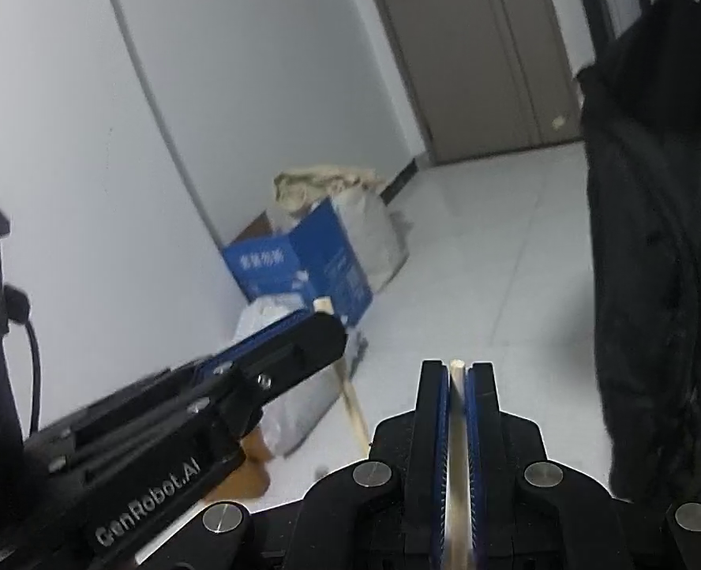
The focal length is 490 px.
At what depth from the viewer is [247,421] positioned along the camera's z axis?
13.3 cm

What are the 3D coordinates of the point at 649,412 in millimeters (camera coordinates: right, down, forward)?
(193, 90, 272)

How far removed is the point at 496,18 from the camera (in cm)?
191.2

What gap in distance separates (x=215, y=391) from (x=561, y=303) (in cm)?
117.5

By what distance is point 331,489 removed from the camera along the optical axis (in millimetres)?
79

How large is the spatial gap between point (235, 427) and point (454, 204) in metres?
1.961

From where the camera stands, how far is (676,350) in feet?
0.736

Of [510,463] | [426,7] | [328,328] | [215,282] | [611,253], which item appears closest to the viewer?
[510,463]

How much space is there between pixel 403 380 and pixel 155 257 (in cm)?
72.9

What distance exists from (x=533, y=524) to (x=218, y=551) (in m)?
0.051

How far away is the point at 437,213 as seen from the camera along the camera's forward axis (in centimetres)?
196.9

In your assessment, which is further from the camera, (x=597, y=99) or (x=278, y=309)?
(x=278, y=309)

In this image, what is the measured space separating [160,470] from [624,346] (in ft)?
0.842

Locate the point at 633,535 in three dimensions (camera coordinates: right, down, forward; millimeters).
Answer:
(43, 42, 61)

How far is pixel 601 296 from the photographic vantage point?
0.269 m

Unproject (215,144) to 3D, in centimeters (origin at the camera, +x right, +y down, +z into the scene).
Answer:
(-43.3, -42.1, 143.8)

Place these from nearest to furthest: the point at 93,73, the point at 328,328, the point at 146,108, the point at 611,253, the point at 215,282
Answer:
the point at 328,328 < the point at 611,253 < the point at 93,73 < the point at 146,108 < the point at 215,282

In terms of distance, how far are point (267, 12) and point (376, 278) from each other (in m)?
1.081

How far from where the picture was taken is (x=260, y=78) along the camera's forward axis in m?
1.602

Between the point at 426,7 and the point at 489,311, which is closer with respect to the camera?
the point at 489,311

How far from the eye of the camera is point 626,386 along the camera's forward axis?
274mm

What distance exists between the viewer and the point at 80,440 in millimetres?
151

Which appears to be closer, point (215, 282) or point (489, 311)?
point (489, 311)
